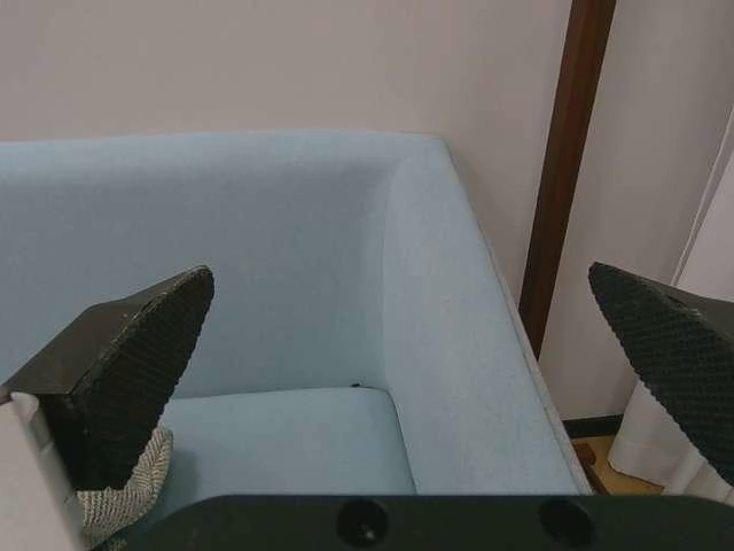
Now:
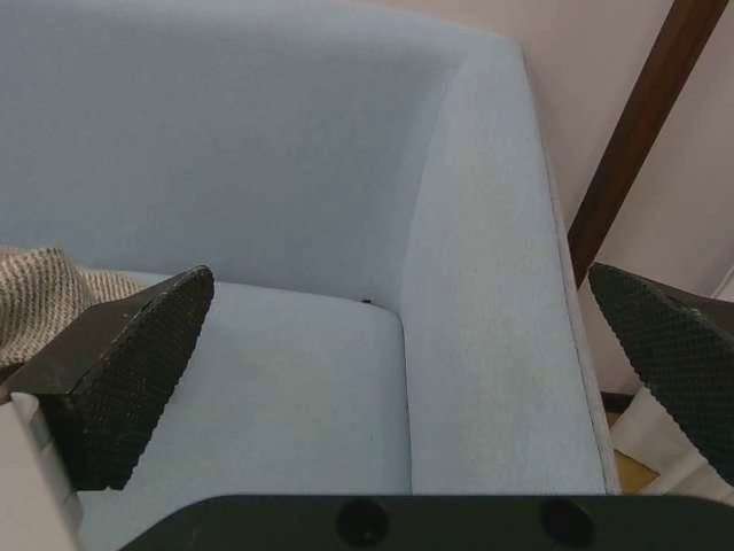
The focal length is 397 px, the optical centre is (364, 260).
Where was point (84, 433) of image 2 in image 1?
on the gripper
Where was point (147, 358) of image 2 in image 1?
on the gripper
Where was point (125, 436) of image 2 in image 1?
on the gripper
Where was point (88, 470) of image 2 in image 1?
on the gripper
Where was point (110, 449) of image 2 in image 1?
on the gripper
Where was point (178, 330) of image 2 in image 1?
on the gripper
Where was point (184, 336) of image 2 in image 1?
on the gripper
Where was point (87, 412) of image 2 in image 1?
on the gripper
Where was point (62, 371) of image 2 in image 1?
on the gripper
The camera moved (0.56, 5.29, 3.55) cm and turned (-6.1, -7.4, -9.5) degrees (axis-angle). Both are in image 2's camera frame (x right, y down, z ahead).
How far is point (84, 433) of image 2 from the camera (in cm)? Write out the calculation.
In image 1: it moves with the camera, so can't triangulate
Estimated depth ≈ 6.4 cm
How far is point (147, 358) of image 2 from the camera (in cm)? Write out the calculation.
In image 1: it moves with the camera, so can't triangulate
Estimated depth ≈ 8.0 cm
